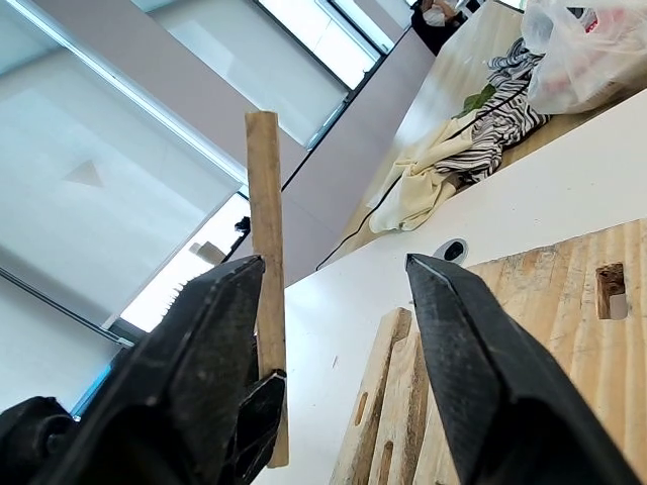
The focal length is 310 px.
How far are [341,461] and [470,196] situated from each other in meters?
0.346

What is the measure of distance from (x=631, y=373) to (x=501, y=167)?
1.133ft

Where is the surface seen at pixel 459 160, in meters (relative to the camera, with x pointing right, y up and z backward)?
(0.188, 0.135, -0.451)

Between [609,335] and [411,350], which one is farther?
[411,350]

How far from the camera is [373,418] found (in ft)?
0.903

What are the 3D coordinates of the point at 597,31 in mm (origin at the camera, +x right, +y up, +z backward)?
(265, 219, -295)

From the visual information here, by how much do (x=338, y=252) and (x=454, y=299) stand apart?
0.708m

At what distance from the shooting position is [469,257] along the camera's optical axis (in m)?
0.334

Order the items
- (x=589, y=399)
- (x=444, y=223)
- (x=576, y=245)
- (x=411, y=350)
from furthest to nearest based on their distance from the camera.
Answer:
(x=444, y=223)
(x=411, y=350)
(x=576, y=245)
(x=589, y=399)

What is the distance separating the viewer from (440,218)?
44.0 centimetres

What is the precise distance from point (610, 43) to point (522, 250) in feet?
0.739

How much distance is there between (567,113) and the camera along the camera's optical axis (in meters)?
0.363

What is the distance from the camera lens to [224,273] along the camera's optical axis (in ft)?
0.253

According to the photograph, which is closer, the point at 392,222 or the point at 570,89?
the point at 570,89

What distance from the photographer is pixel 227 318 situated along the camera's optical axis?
0.071m

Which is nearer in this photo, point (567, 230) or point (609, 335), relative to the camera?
point (609, 335)

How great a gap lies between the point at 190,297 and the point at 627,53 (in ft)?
1.407

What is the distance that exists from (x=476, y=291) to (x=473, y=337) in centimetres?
1.2

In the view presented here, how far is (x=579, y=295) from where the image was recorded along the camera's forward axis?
0.184m

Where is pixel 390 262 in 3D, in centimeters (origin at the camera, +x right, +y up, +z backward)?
(9.5, -1.6, -48.4)

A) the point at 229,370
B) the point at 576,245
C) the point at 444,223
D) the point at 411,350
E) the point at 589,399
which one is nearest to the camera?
the point at 229,370

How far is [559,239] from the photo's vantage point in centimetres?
25.3

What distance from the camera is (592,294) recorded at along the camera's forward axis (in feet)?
0.584
